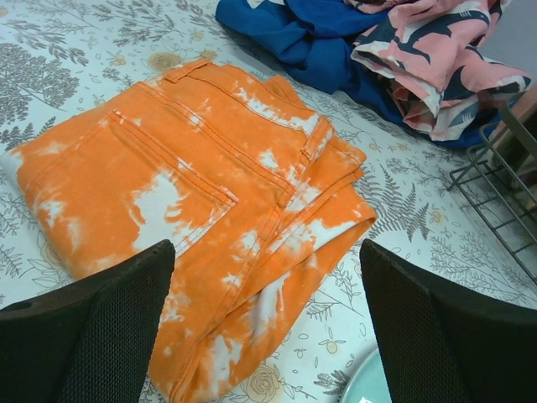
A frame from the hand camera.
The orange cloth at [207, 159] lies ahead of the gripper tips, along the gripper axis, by 139 mm.
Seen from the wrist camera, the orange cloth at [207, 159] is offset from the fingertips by 54 mm to the left.
